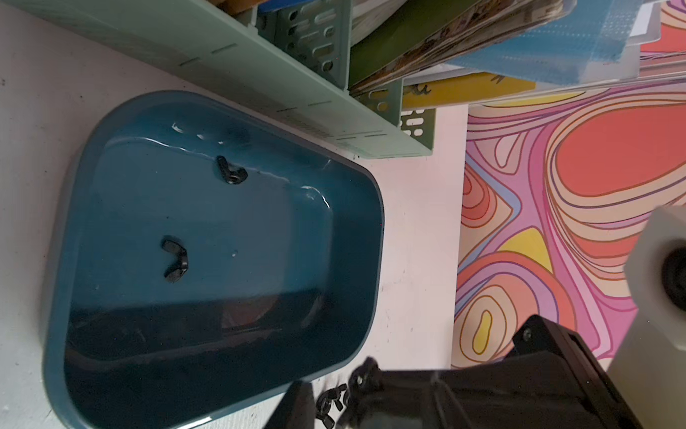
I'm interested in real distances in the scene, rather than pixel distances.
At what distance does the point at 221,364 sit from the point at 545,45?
0.953ft

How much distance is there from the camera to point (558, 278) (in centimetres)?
65.2

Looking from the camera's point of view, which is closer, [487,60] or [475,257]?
[487,60]

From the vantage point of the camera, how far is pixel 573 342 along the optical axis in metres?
0.150

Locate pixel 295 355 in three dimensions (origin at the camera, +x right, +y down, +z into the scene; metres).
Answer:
(-0.039, 0.111, 0.289)

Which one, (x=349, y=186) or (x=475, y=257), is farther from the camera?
(x=475, y=257)

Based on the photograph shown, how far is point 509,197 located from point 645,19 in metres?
0.543

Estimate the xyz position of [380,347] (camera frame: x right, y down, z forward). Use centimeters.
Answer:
(5.4, 17.2, 46.5)

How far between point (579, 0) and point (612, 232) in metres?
0.597

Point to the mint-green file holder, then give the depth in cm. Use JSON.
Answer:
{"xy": [197, 35], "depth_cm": 17.7}

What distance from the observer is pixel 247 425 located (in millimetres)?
295

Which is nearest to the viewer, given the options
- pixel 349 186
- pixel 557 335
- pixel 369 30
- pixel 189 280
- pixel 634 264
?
pixel 634 264

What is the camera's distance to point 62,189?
19.1 cm

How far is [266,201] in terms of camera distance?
0.295 m

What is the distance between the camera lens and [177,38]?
18.0 cm

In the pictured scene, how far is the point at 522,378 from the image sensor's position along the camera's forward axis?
12.4 centimetres

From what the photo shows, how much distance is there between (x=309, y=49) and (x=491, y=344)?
27.40 inches

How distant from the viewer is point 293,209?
0.320m
